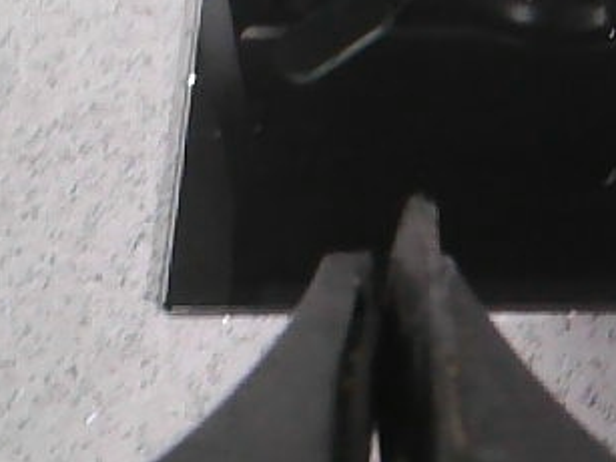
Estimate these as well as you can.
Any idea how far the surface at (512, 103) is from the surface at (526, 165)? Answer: 26mm
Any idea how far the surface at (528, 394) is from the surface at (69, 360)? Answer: 240mm
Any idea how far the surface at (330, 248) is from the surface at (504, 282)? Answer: 57mm
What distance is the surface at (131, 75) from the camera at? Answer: 358mm
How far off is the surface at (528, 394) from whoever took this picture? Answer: 90mm
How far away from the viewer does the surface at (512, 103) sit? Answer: 340mm
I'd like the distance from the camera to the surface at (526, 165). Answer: 328mm
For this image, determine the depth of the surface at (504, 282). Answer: 310mm
